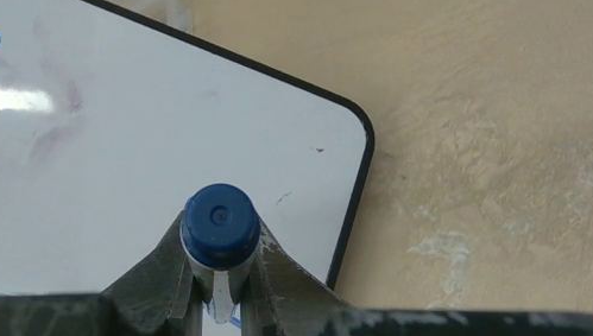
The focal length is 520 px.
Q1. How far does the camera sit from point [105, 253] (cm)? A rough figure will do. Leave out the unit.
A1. 27

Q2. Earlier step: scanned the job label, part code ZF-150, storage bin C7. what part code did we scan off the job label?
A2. Part code ZF-150

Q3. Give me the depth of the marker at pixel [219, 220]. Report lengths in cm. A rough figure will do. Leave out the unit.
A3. 10

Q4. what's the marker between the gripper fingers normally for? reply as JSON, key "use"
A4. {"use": "writing or drawing"}

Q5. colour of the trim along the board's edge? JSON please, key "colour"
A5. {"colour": "black"}

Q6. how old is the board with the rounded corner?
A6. Can't tell the board's age from a photo.

